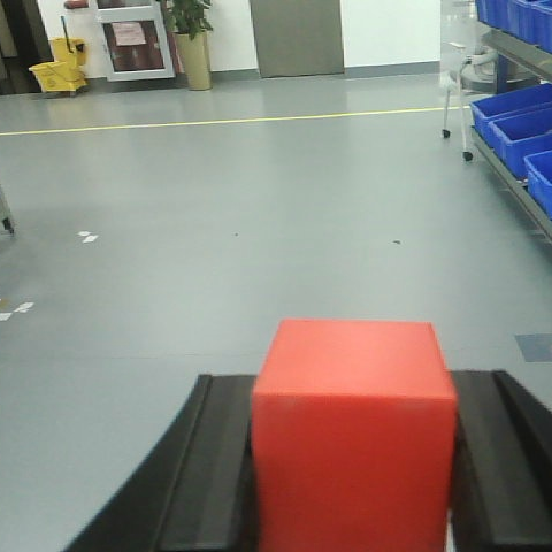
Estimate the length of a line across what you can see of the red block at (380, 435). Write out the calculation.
Physical size ≈ 3.3 cm
Endpoints: (252, 435), (453, 435)
Size in the image = 453 - 252 = 201 px
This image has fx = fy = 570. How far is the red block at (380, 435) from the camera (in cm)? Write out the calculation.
Distance = focal length * physical size / size in the image = 570 * 3.3 / 201 = 9.4 cm
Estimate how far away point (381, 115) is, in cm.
403.0
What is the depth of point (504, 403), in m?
0.102
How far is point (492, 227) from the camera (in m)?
2.396
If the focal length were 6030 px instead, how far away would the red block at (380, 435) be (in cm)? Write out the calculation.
Distance = focal length * physical size / size in the image = 6030 * 3.3 / 201 = 99.0 cm
